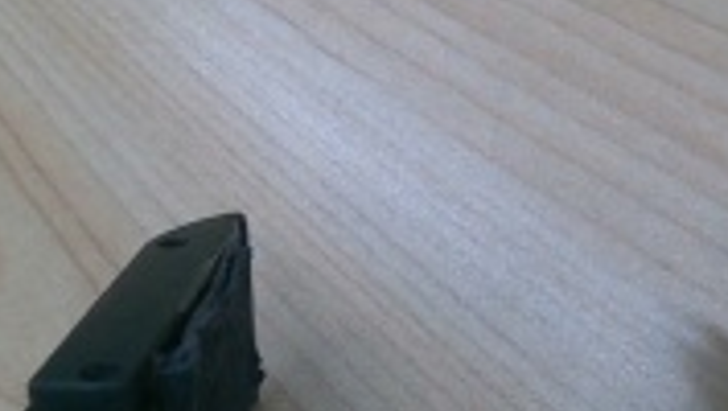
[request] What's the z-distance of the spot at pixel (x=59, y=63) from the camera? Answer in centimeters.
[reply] Around 13.6 centimeters.
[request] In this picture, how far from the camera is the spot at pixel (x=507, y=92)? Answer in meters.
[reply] I'd estimate 0.129 meters.
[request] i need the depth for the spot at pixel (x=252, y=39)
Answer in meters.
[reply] That's 0.137 meters.
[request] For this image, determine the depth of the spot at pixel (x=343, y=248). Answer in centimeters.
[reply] Roughly 11.7 centimeters.
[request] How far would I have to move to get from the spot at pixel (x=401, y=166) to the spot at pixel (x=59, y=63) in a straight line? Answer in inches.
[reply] 2.1 inches
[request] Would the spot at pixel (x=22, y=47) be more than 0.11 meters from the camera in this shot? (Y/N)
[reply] Y
